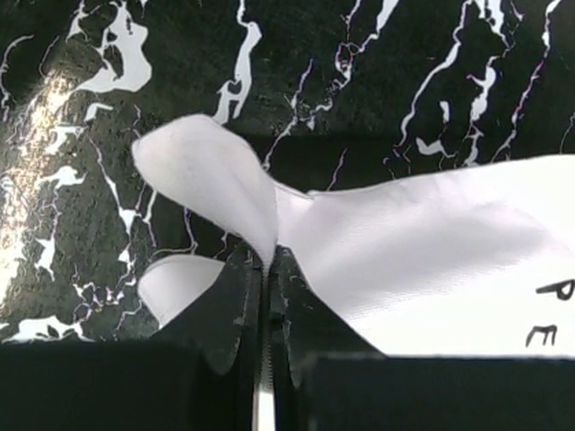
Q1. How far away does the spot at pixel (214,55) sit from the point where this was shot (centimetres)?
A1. Depth: 24.8 cm.

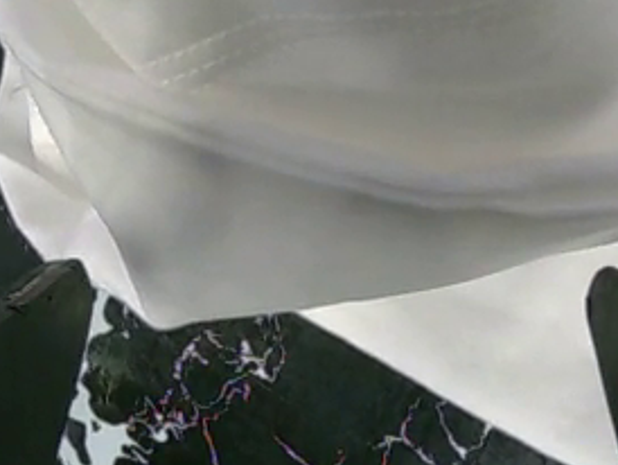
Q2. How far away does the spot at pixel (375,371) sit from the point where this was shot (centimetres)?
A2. Depth: 22.4 cm.

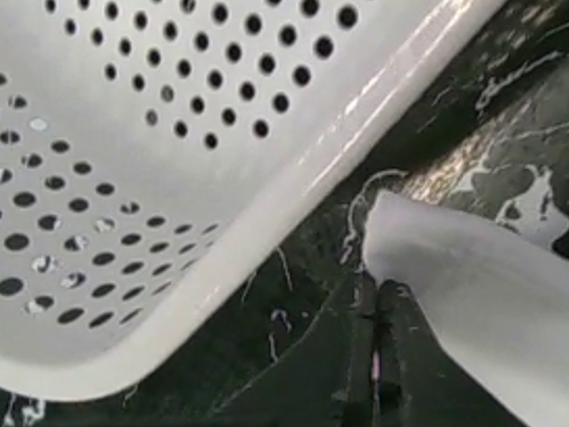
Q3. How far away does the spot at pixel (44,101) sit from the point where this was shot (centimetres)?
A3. Depth: 29.2 cm.

